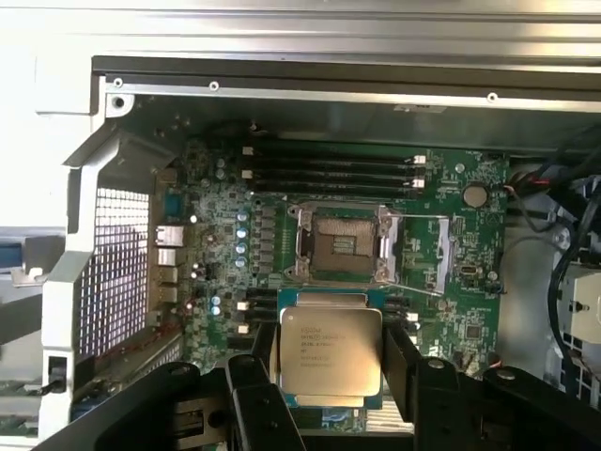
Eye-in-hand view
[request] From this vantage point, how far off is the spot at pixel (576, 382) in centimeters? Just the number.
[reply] 31.6
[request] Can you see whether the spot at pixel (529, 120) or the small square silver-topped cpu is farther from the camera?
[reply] spot at pixel (529, 120)
